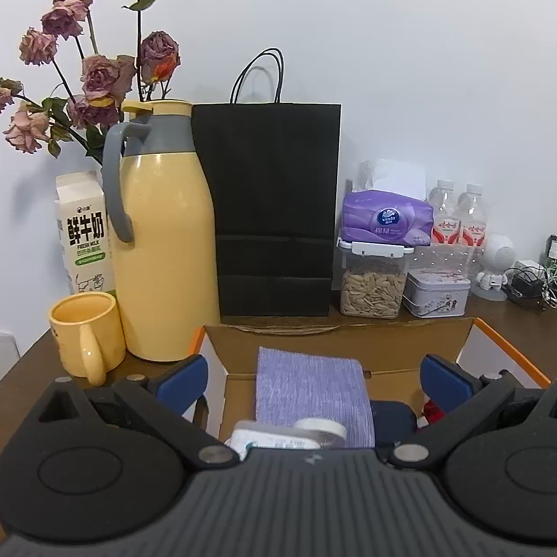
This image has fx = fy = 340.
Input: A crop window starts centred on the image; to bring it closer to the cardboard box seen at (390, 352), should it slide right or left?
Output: right
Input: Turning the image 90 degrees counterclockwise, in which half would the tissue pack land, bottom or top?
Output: top
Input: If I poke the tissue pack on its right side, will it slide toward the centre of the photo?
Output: yes
